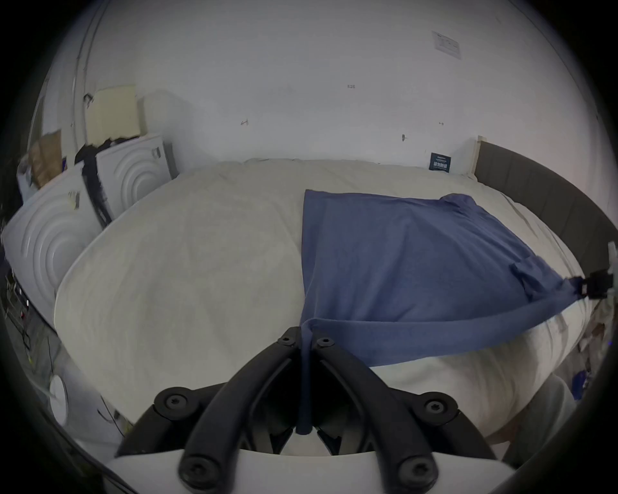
**How much distance separates the camera from the point at (x=283, y=147)? Reply in plain English.**
Roughly 100.7 centimetres.

**how far apart the point at (x=331, y=169) and the point at (x=249, y=131)
Reply in plain English.**
Straight line: 62.3 centimetres.

**please estimate depth for the point at (x=392, y=312)
Reply in plain English.**
Roughly 18.8 centimetres from the viewpoint.

**what depth is the point at (x=269, y=142) at
Reply in plain English.**
Roughly 98.6 centimetres from the viewpoint.

**Is the point at (x=249, y=131) more than 70 centimetres from where the picture was taken? (Y/N)**
Y

**Range to the point at (x=331, y=169)? Reply in plain English.**
Maybe 75.6 centimetres.

**Give me the range from the camera to the point at (x=365, y=101). Reply in plain English.**
The depth is 80.0 centimetres.

**Straight-line distance, the point at (x=438, y=170) to the point at (x=365, y=101)? Reply in plain English.**
About 66.9 centimetres apart.

